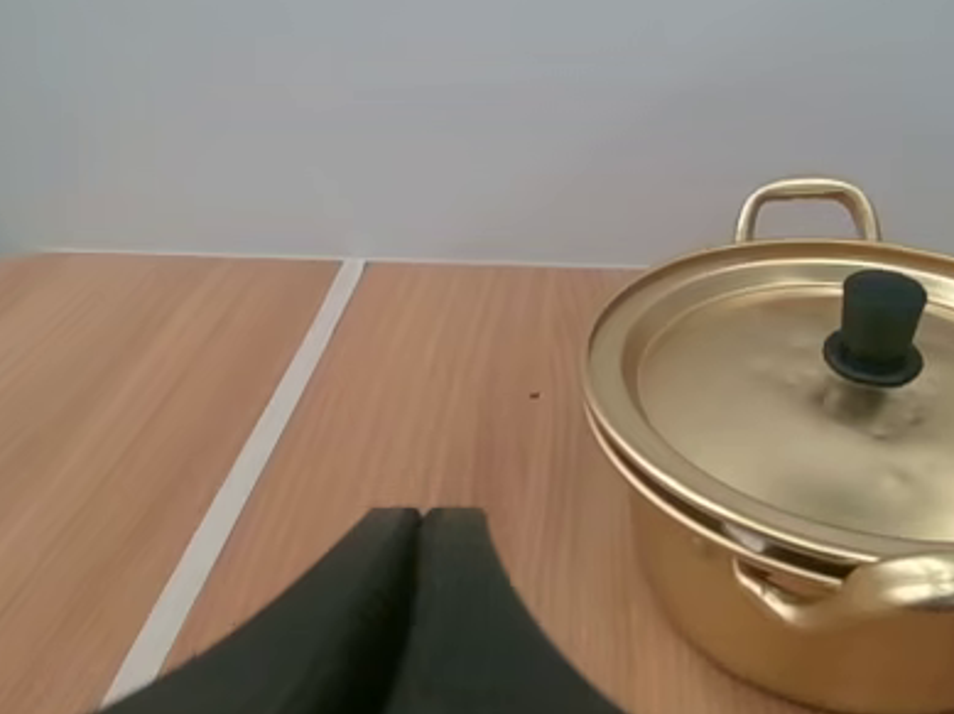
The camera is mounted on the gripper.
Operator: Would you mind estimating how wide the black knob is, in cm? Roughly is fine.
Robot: 2 cm
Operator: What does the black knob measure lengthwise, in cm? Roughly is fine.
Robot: 3 cm
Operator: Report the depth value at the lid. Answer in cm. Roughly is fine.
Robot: 27 cm
